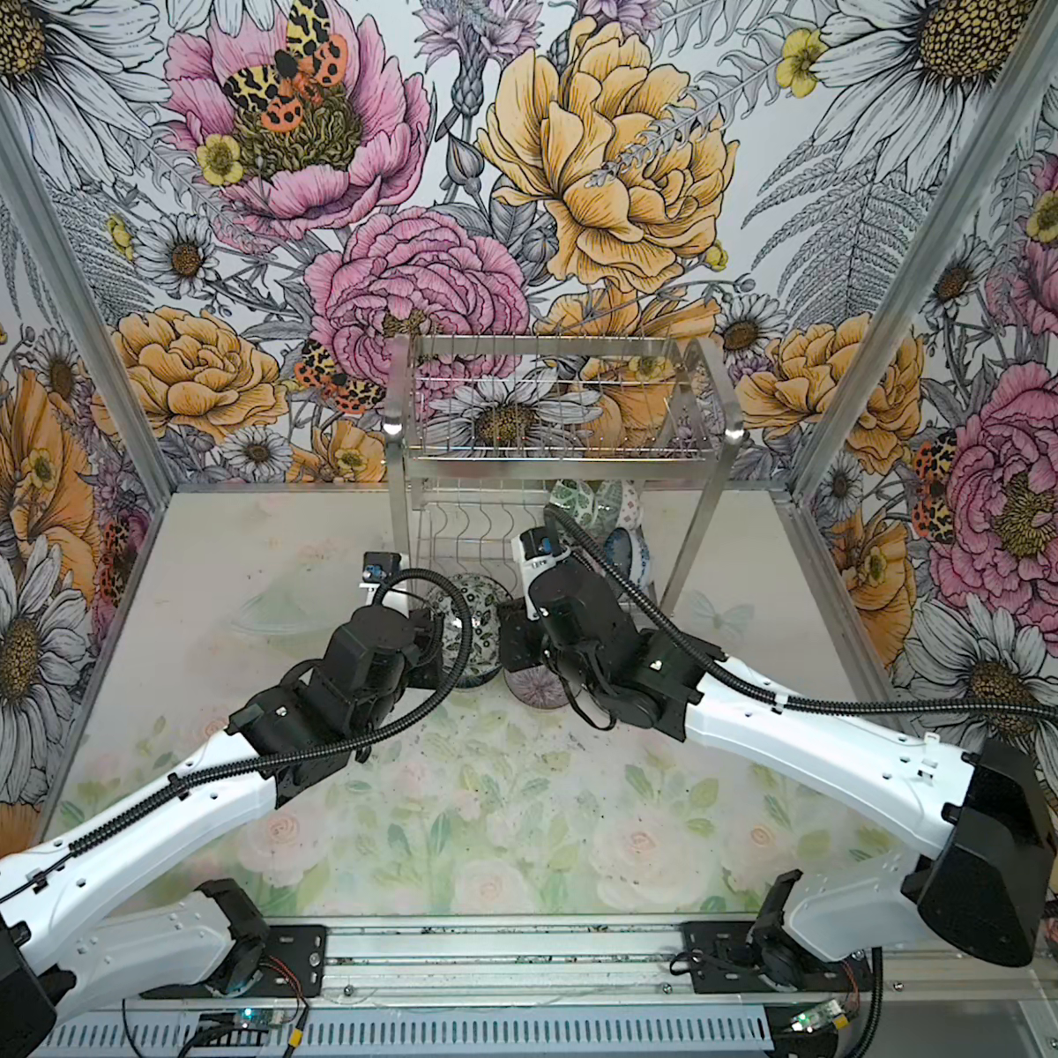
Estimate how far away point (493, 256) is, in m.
0.945
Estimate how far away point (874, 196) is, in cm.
89.2
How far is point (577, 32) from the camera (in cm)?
75.3
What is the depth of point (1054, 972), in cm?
76.3
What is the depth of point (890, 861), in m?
0.544
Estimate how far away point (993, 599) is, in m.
0.847
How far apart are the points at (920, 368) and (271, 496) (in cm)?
105.6
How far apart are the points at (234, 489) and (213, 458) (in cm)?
6.9
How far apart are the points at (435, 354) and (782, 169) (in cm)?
52.5
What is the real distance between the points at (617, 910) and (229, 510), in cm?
87.4
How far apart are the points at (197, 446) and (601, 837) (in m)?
0.912
